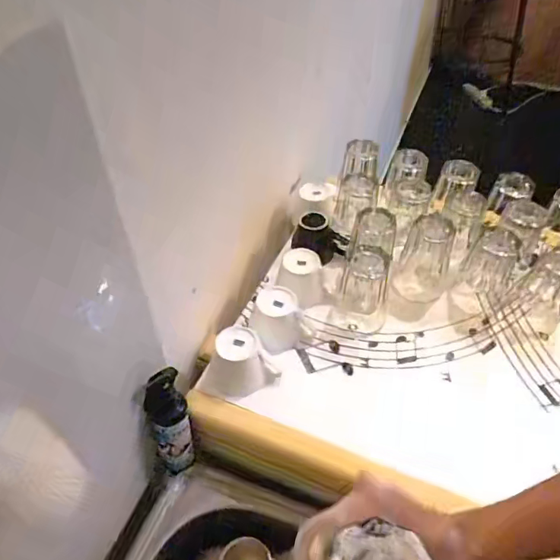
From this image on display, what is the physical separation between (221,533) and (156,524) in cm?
9.2

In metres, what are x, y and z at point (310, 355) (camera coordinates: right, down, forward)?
(0.045, 0.114, 0.722)

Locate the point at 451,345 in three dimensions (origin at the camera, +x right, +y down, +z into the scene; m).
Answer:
(0.263, 0.100, 0.732)

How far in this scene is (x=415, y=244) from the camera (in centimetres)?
77.2

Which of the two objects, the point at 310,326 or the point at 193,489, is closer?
the point at 193,489

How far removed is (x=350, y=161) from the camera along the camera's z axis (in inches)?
34.51

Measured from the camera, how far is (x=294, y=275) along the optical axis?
755 millimetres

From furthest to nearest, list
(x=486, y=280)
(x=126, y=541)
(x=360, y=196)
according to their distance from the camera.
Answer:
1. (x=360, y=196)
2. (x=486, y=280)
3. (x=126, y=541)

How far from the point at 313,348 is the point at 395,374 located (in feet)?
0.41

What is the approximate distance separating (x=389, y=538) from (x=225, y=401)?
406 millimetres

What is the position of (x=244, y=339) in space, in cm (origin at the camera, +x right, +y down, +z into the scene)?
(-5.0, 8.4, 67.0)

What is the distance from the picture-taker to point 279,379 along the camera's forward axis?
2.260 ft

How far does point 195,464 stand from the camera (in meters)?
0.68

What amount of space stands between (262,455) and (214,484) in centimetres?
8.1

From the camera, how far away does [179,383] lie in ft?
2.48

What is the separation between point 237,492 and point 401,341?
32.9cm

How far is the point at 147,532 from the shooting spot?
64.2 centimetres

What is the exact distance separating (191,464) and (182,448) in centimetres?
3.2

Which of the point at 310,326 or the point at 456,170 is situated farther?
the point at 456,170

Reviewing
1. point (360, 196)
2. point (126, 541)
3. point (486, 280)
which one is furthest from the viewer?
point (360, 196)

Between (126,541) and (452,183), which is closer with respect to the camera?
(126,541)

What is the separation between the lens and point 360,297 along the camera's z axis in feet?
2.53

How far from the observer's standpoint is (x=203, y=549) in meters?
0.67
